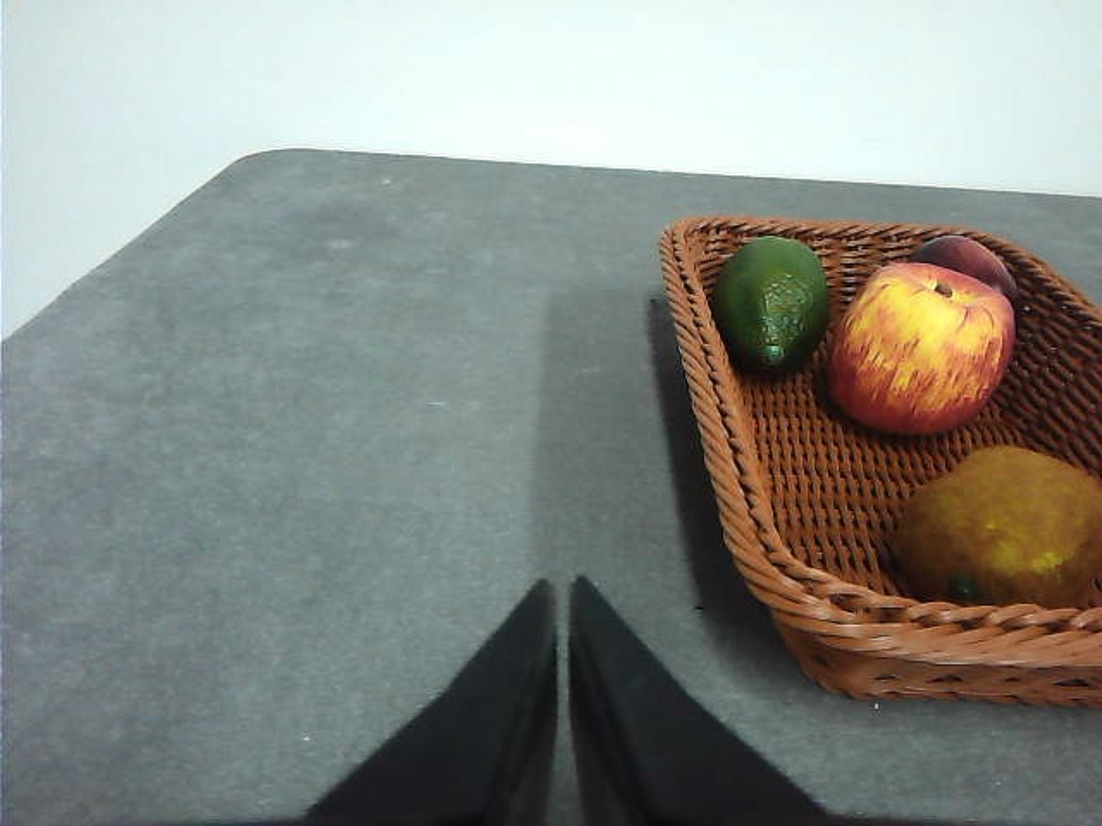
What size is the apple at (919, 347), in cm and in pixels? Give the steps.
True span: about 7.5 cm
Edges: (888, 433), (948, 269)
Span in the image = sqrt((948 - 888)^2 + (433 - 269)^2) = 175 px
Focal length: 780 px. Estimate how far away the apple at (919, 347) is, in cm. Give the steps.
Distance from the camera = focal length * true span / span in the image = 780 * 7.5 / 175 = 33.4 cm
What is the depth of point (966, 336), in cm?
30.9
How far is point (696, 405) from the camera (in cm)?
27.9
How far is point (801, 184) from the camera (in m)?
0.695
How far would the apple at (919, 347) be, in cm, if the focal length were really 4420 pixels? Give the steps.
Distance from the camera = focal length * true span / span in the image = 4420 * 7.5 / 175 = 189.4 cm
